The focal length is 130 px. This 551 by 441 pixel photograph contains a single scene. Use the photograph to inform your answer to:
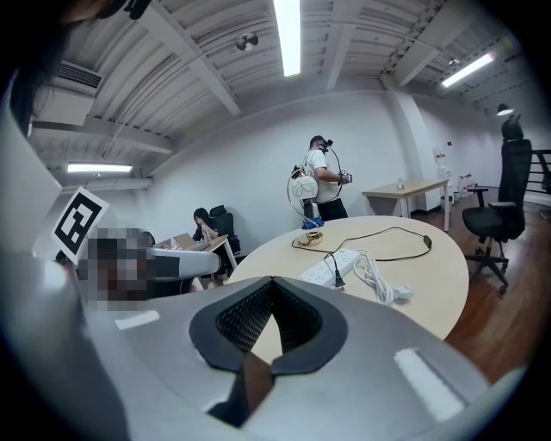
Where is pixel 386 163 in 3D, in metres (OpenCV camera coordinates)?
(1.859, -0.895, 1.693)

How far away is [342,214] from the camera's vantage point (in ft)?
4.222

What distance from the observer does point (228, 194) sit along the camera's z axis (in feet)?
6.932

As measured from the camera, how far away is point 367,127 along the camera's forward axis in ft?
5.324

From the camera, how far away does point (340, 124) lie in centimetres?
168.3

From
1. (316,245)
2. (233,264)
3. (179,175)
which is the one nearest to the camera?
(316,245)

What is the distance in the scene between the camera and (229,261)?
157.4 centimetres

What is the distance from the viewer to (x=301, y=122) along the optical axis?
1759 millimetres

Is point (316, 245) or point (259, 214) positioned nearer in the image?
point (316, 245)

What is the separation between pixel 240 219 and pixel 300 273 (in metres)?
1.861

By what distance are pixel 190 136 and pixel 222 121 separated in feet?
2.359

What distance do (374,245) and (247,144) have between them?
7.033 ft

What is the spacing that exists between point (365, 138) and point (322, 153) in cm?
123.4

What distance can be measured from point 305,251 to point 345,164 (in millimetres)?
1826

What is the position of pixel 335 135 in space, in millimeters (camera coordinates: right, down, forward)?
(926, -1264, 1733)

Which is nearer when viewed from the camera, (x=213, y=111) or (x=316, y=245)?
(x=316, y=245)

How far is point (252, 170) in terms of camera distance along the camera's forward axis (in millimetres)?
1994

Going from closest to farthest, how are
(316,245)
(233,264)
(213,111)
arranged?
(316,245), (233,264), (213,111)

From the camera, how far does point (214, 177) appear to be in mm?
2092

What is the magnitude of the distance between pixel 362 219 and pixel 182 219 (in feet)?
9.569

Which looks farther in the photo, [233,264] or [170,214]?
[170,214]

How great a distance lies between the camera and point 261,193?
2045mm

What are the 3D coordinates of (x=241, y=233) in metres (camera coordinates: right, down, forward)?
(-0.598, 0.299, 2.204)
